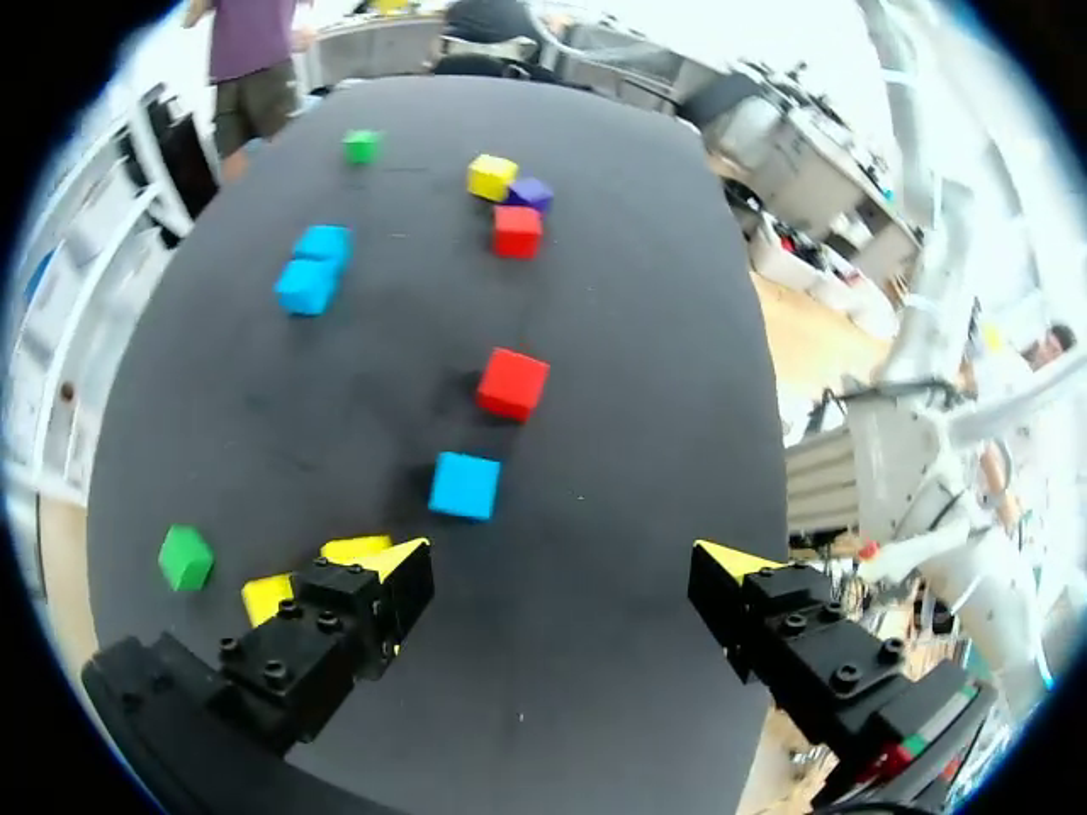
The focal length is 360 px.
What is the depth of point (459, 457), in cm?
17.7
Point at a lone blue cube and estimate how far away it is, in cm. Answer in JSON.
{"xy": [464, 486], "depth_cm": 17.3}
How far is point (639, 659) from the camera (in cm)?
18.3
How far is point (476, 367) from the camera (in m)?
0.227
